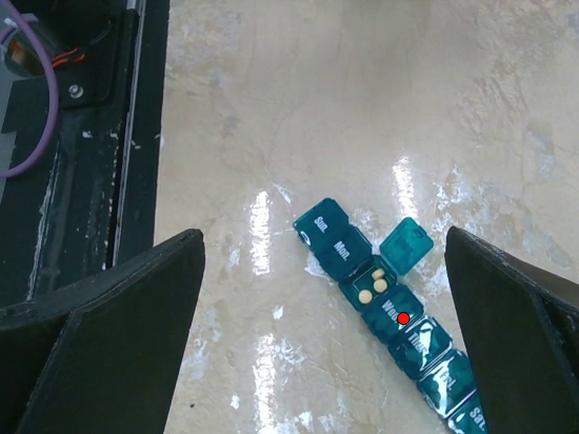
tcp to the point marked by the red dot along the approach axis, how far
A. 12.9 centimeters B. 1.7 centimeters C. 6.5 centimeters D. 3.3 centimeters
D
